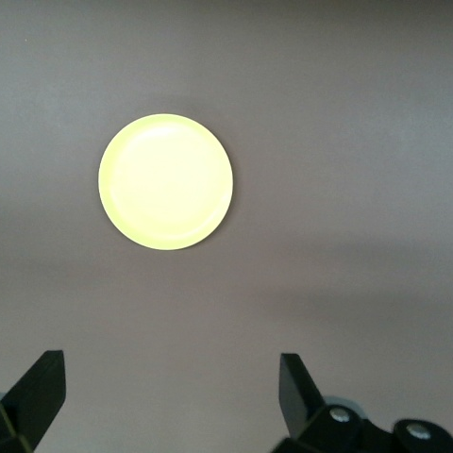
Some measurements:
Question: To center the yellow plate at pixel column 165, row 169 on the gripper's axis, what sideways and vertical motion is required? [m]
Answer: Left by 0.035 m and up by 0.100 m

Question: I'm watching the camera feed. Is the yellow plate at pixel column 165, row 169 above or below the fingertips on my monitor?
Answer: Above

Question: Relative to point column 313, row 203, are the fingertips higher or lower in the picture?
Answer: Lower

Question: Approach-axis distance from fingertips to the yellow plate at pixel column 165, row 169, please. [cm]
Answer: 36.0 cm

